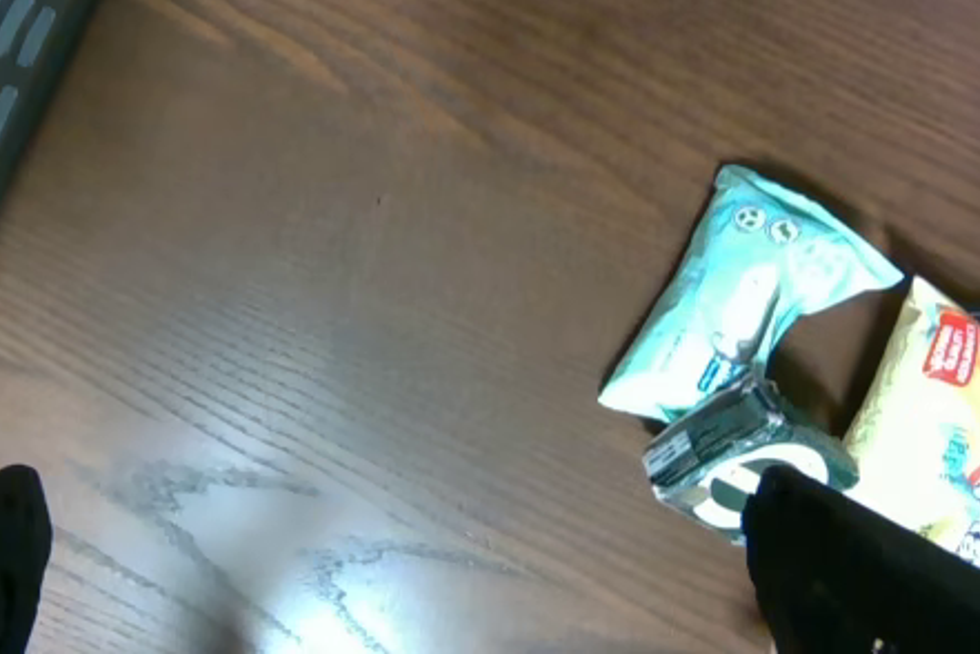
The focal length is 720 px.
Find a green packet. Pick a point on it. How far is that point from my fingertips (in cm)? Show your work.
Where the fingertips would meet: at (381, 510), depth ≈ 9.5 cm
Green packet: at (743, 434), depth ≈ 29.2 cm
Forward = object depth - fingertip depth = 29.2 - 9.5 = 19.7 cm
Right of the fingertips ≈ 14.5 cm
Down from the fingertips ≈ 3.9 cm
Distance = √(forward² + right² + down²) = √(19.7² + 14.5² + 3.9²) = 24.8 cm
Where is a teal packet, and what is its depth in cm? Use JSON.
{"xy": [776, 263], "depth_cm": 31.0}
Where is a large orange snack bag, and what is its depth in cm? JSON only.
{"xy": [970, 441], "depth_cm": 30.0}
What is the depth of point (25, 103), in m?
0.33
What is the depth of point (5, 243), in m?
0.35
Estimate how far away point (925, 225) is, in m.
0.34
